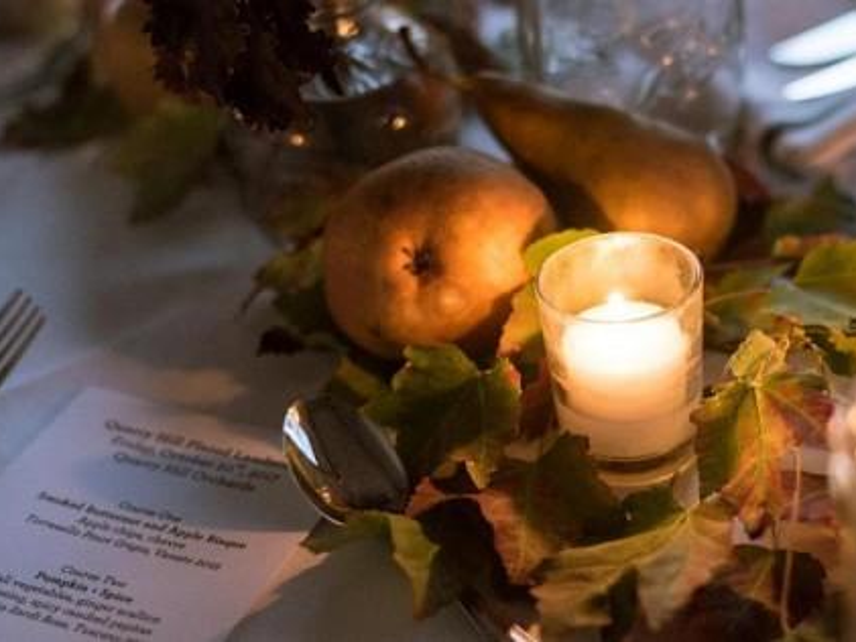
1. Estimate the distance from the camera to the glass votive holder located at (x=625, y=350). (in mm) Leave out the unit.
612
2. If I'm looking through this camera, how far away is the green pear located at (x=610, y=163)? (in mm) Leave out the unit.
691
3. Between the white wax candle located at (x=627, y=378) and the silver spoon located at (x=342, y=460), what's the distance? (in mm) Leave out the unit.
87
